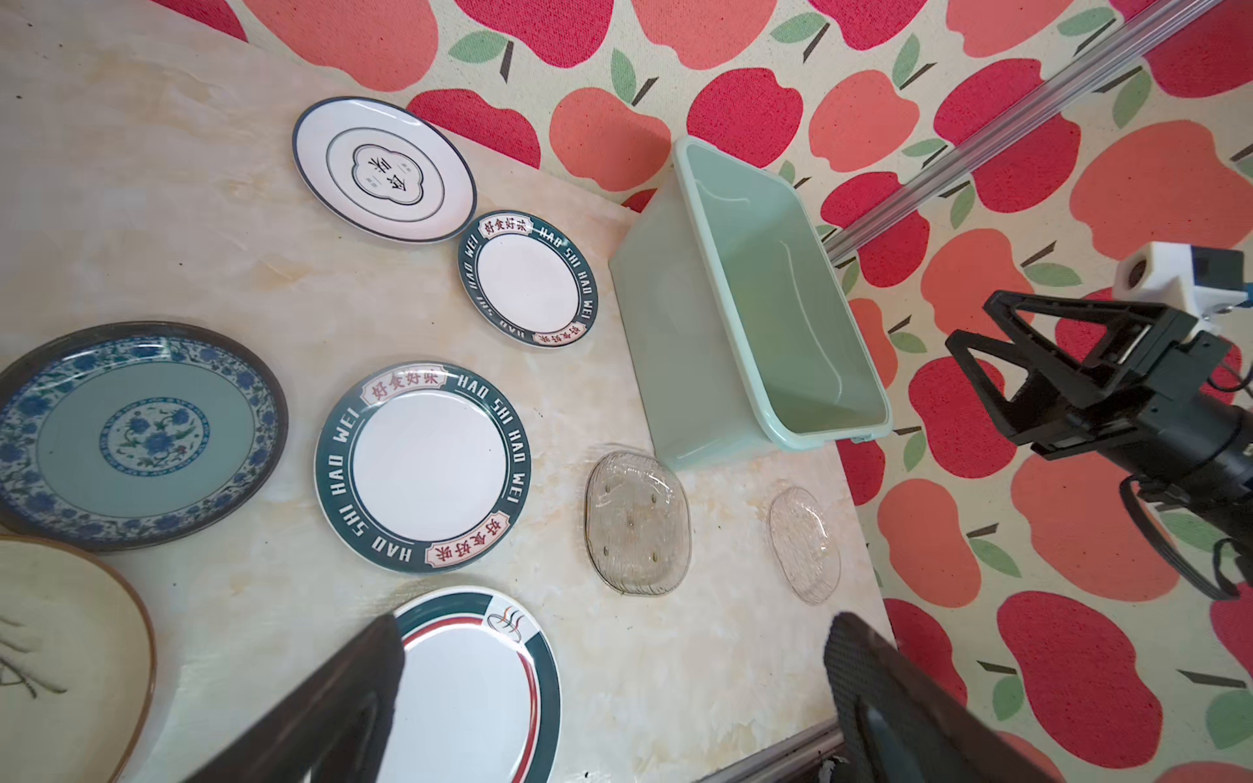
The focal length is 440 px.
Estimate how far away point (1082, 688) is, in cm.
56.7
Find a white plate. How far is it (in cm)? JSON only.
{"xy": [380, 167], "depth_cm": 48.8}
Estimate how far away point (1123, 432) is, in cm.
25.4
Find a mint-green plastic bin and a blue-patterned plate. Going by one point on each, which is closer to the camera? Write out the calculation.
Mint-green plastic bin: at (754, 393), depth ~ 40.8 cm
Blue-patterned plate: at (141, 409), depth ~ 30.9 cm
Comparison: 30.9 < 40.8
Answer: blue-patterned plate
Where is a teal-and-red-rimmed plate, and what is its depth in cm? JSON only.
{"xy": [476, 727], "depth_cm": 35.2}
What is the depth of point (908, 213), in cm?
80.9
